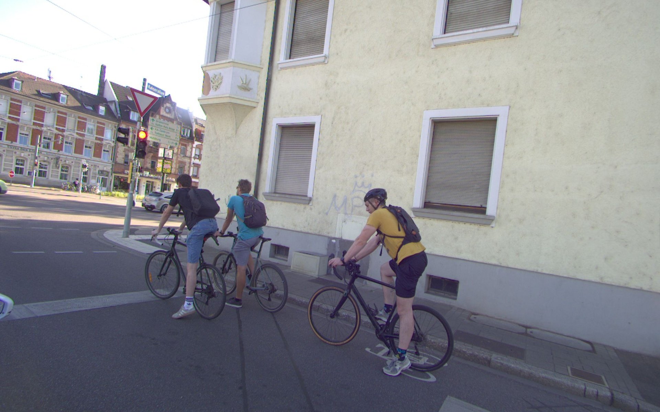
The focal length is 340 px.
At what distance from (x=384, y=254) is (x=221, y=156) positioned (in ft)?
24.8

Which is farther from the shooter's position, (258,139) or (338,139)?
(258,139)

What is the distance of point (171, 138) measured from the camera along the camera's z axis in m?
10.9

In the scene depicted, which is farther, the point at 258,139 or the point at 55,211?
the point at 55,211

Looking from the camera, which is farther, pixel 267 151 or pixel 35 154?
pixel 35 154

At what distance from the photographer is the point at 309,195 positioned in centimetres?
815

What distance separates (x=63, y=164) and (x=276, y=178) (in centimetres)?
5492

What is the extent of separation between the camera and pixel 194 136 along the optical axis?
66468 mm

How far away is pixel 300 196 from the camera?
27.4 ft

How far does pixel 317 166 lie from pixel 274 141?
1552 mm

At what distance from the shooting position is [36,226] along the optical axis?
10.1m

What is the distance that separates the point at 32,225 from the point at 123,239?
10.2 ft

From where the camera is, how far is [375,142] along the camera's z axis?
24.1ft

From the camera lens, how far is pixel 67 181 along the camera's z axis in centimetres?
4982

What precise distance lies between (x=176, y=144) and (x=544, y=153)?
10.3 metres

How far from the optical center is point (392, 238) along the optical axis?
3.63m

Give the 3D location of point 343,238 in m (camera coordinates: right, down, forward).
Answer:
(0.26, 0.50, 7.67)

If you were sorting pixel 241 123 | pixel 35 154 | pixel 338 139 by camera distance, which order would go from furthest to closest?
pixel 35 154 → pixel 241 123 → pixel 338 139

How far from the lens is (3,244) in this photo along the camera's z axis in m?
7.09

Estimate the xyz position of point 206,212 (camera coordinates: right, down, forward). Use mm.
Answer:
(-1594, -41, 4307)

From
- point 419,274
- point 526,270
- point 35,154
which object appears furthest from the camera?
point 35,154

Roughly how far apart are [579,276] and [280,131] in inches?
277

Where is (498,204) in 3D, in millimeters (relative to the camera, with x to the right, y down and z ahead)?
(2980, -184, 6051)
